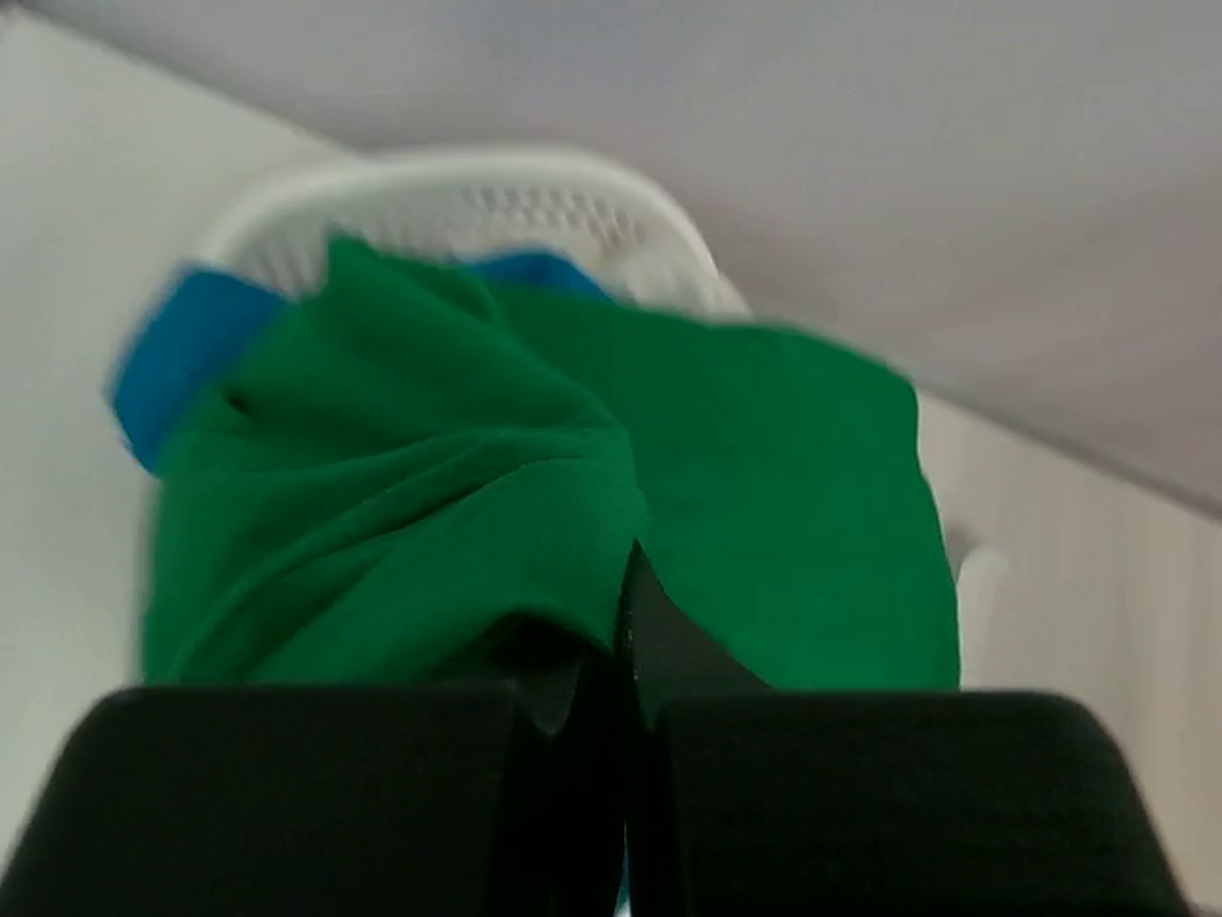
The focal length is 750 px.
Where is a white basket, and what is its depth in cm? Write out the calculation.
Location: (485, 199)
Edge pixels: (232, 211), (701, 237)
Size in the image = √((701 − 232)² + (237 − 211)²) = 470 px
Real size ≈ 21.6 cm
Depth = focal length × real size ÷ size in the image = 750 × 21.6 ÷ 470 = 34.5 cm
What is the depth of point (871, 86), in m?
0.33
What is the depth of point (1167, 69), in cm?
28.9
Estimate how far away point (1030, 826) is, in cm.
3.0
